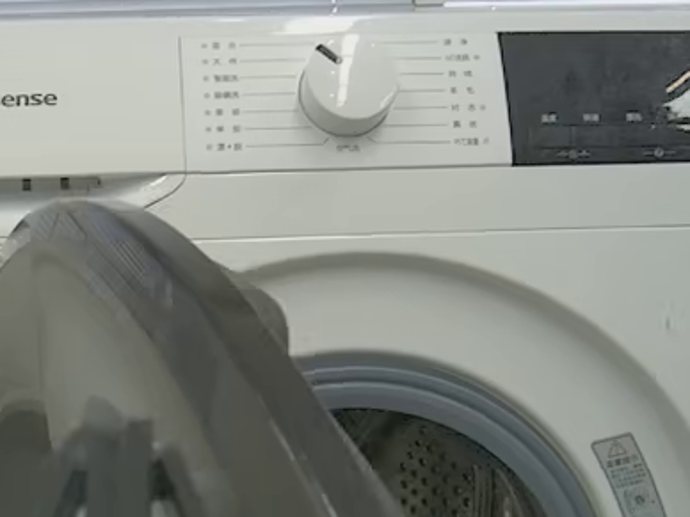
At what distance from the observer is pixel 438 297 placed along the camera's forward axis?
54.0 centimetres

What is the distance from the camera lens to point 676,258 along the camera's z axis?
56.4 centimetres

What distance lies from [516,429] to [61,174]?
302 millimetres

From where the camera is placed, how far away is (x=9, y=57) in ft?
1.550

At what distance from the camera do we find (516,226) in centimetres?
54.1

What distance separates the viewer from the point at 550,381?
1.843 ft

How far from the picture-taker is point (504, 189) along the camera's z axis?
0.539 m

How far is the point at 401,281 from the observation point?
0.533 meters

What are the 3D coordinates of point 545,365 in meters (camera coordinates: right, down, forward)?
(0.112, 0.063, 0.560)

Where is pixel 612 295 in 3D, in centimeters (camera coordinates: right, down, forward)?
(14.7, 2.2, 55.5)

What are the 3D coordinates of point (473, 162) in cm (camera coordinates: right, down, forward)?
(6.9, -5.4, 53.6)

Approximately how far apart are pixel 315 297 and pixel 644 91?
0.735ft

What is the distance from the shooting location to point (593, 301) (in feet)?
1.813

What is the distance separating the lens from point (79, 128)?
47.9 cm
